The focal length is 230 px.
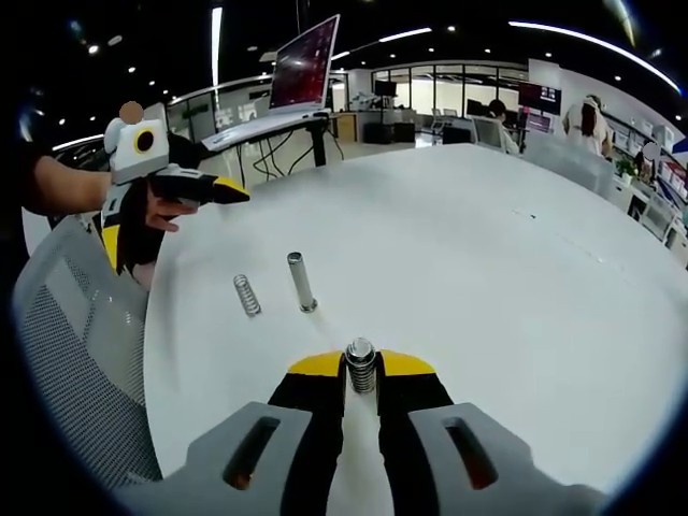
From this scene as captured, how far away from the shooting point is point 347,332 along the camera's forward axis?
177mm

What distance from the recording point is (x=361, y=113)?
422.2 cm

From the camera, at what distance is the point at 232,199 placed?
0.762 ft

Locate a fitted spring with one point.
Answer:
(362, 375)

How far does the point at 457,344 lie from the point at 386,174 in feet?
1.350

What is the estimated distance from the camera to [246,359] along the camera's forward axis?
156 mm

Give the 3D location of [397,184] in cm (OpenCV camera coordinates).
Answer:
(8.7, -13.9, 43.5)

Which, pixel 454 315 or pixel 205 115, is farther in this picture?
pixel 205 115

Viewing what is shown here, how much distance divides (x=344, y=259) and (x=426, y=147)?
0.691 metres

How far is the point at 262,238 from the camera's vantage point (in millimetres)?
304

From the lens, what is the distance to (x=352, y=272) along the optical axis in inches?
9.29

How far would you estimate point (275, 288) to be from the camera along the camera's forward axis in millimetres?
222

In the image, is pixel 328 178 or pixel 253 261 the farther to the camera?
pixel 328 178

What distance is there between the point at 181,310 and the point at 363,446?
0.747 ft

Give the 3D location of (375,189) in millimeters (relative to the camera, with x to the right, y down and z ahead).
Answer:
(42, -121, 416)

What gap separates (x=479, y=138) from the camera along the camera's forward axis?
1998 millimetres

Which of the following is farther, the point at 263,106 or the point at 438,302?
the point at 263,106

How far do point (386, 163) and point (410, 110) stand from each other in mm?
5511
